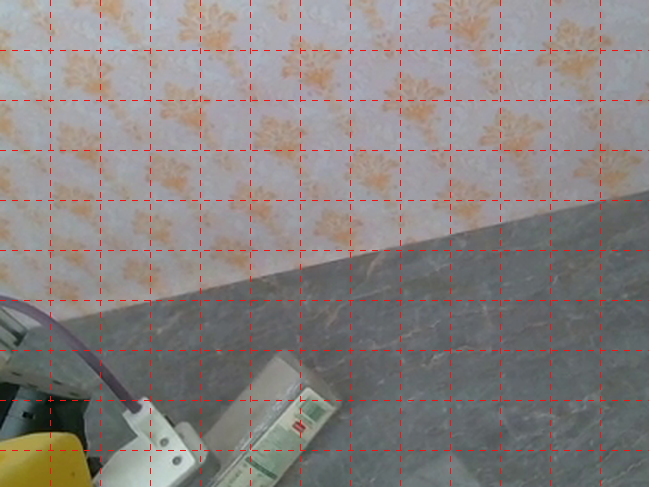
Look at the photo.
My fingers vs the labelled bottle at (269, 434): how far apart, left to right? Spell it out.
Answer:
Eleven centimetres to the left.
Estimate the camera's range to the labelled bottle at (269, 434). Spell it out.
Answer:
Fifty-one centimetres.
